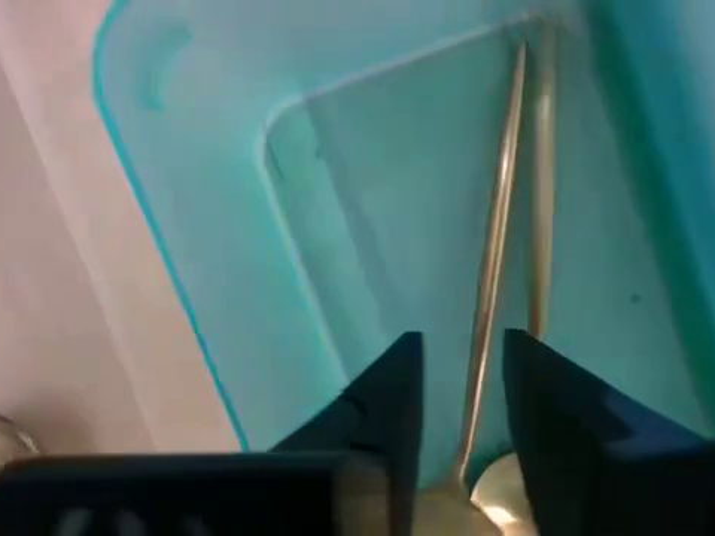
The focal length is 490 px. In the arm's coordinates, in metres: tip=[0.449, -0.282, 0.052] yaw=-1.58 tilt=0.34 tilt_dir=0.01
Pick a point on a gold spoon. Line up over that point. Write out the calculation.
Gold spoon: pixel (496, 268)
Spot straight below the gripper: (452, 322)
Gap right in the picture ≈ 0.015 m
Gap up in the picture ≈ 0.018 m
Picture right, in the arm's axes = (cos(yaw), sin(yaw)) = (cos(-1.58), sin(-1.58)) = (-0.009, -1.000)
Picture up, in the arm's axes = (-sin(yaw), cos(yaw)) = (1.000, -0.009)
Move = gap right × picture right + gap up × picture up = 0.015 × (-0.009, -1.000) + 0.018 × (1.000, -0.009) = (0.018, -0.015) m
New position = tip + move = (0.449, -0.282) + (0.018, -0.015) = (0.467, -0.297) m
Distance to move = √(0.018² + (-0.015)²) = 0.023 m
Lined up before the move (within 0.02 m)? 0.023 ≥ 0.02, so no
